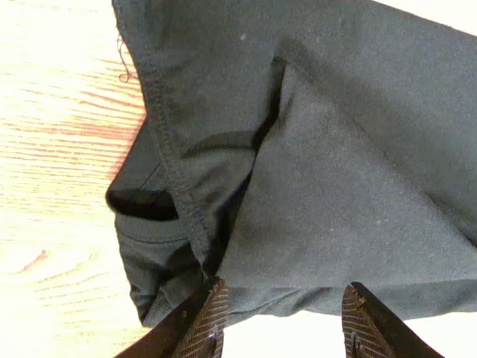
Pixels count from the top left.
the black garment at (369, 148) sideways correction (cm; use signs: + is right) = +5.0
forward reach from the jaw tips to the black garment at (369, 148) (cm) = 11.5
